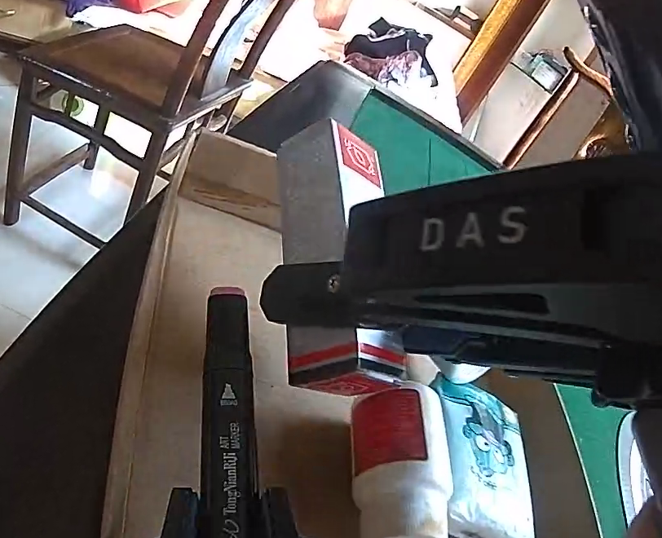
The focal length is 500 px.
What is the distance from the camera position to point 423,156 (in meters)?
0.504

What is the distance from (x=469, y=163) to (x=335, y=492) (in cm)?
49.1

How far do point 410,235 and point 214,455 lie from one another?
7.3cm

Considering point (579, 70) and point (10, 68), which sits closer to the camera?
point (579, 70)

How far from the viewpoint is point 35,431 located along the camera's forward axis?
13.1cm

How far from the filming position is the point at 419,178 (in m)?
0.450

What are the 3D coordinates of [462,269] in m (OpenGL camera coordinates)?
(0.021, 0.001, -0.079)

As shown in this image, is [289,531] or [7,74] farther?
[7,74]

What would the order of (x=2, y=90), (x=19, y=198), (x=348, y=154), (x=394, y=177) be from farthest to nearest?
(x=2, y=90) → (x=19, y=198) → (x=394, y=177) → (x=348, y=154)

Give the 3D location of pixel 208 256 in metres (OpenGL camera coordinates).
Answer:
(-0.052, 0.006, -0.211)

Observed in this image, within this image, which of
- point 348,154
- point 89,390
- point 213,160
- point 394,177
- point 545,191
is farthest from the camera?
point 394,177

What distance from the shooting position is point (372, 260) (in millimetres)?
93

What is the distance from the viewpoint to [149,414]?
5.77 inches

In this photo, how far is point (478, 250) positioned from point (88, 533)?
0.417ft

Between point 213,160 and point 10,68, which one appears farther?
point 10,68

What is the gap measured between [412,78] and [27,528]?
1.797 metres

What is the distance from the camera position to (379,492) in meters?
0.143

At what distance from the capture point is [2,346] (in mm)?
868

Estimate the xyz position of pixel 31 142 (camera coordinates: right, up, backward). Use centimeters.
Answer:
(-89.2, 44.0, -133.0)

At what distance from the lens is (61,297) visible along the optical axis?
17.6 centimetres

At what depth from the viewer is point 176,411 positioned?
0.153 metres

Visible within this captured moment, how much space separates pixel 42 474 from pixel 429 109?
1.808 meters

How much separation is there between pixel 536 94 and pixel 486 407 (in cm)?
202.9
